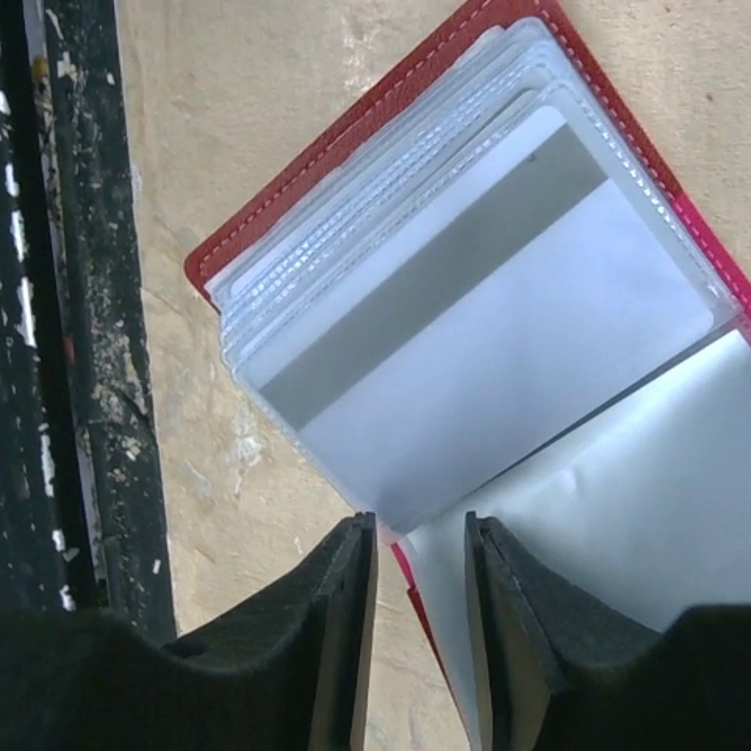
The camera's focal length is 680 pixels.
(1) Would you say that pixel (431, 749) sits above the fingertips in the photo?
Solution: no
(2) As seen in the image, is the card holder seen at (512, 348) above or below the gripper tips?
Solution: above
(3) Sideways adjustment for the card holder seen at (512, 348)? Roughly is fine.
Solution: right by 2 cm
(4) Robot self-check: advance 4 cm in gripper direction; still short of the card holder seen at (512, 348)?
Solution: no
